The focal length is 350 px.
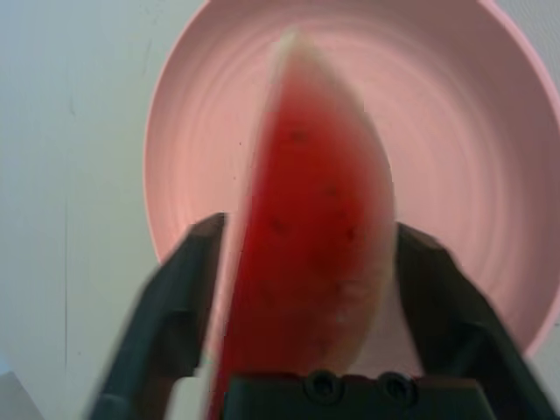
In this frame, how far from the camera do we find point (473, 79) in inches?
4.44

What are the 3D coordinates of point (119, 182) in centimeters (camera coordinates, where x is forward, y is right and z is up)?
(26.6, -12.4, 2.2)

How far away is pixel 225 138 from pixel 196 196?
0.128 feet

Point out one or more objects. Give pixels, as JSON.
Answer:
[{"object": "red watermelon wedge", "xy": [310, 262]}]

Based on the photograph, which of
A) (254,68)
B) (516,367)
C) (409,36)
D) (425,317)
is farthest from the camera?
(254,68)

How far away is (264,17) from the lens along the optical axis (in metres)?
0.150

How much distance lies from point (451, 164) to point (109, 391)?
0.118 meters

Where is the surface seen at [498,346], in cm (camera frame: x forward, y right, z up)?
(7.0, 4.5, -2.8)

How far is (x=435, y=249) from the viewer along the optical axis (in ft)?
0.316

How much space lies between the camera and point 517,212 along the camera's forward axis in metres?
0.111

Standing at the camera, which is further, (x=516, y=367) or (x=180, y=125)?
(x=180, y=125)

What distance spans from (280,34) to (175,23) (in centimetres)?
8.1

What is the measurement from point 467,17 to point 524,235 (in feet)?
0.234

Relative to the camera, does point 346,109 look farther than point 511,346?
Yes

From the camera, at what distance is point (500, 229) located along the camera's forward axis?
0.115 metres

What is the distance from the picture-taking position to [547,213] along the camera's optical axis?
10.5cm

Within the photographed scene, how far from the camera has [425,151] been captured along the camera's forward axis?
0.124 m

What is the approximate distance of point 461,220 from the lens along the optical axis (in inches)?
4.77
